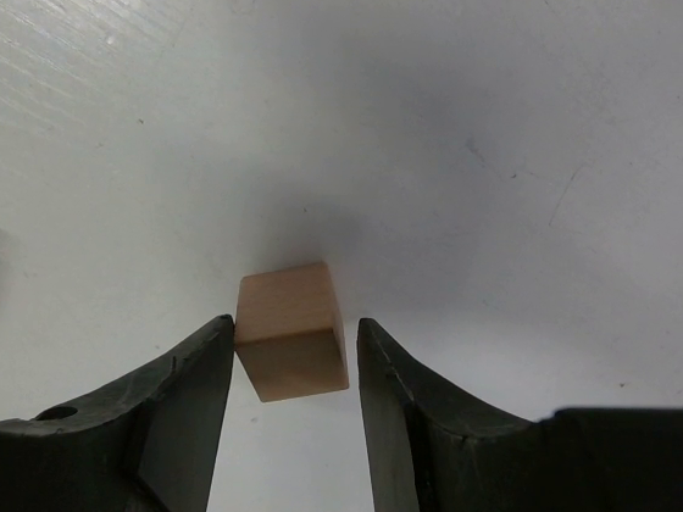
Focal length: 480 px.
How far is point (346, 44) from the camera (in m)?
0.12
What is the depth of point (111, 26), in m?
0.11
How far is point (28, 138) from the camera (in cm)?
12.7
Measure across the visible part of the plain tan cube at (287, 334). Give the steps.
True size: about 4.0 cm
Edges: (277, 273), (299, 396)
Size in the image = sqrt((299 - 277)^2 + (396 - 273)^2) = 125 px
